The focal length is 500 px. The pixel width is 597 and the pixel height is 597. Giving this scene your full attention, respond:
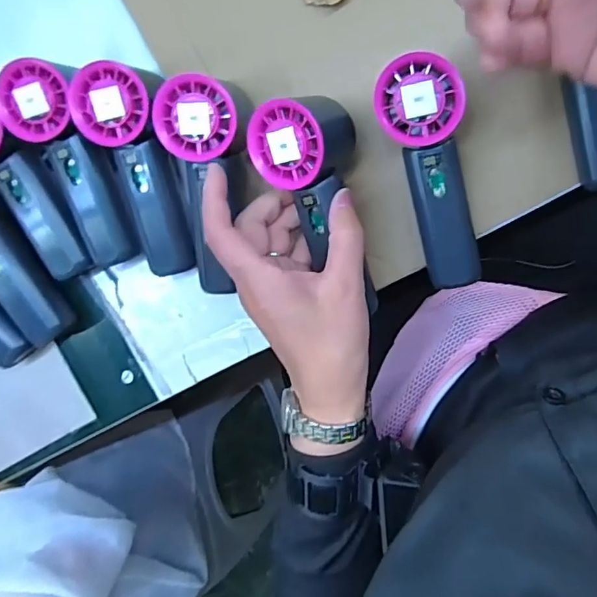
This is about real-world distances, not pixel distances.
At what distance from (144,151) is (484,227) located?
0.257 m

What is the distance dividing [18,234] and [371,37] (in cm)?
31.5

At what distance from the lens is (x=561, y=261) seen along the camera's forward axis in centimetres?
40.1

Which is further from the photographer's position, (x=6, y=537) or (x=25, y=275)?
(x=6, y=537)

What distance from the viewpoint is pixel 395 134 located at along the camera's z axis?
304mm

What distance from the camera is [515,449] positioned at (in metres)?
0.229

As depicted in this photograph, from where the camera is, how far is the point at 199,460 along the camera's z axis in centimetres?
85.7

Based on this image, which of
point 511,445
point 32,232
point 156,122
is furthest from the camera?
point 32,232

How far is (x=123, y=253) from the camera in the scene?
1.339 ft

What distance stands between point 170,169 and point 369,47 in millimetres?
181

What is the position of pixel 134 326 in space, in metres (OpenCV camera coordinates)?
(-0.131, 0.019, 0.447)

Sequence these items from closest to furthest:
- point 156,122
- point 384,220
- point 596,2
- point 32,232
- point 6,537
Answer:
point 596,2
point 156,122
point 384,220
point 32,232
point 6,537

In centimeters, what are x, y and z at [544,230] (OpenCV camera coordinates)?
(21.4, -5.9, 40.4)

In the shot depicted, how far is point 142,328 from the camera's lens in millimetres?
446

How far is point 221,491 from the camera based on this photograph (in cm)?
88.0

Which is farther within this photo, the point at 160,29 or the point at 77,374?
the point at 77,374

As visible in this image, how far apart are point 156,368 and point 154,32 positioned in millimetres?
271

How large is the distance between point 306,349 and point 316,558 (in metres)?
0.145

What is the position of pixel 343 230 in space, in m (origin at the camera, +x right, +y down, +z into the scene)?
(0.030, -0.044, 0.311)

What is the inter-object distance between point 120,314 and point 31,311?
63 mm

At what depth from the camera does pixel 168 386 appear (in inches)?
17.79

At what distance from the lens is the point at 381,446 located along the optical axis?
35.1 cm

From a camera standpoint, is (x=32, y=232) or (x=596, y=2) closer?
(x=596, y=2)
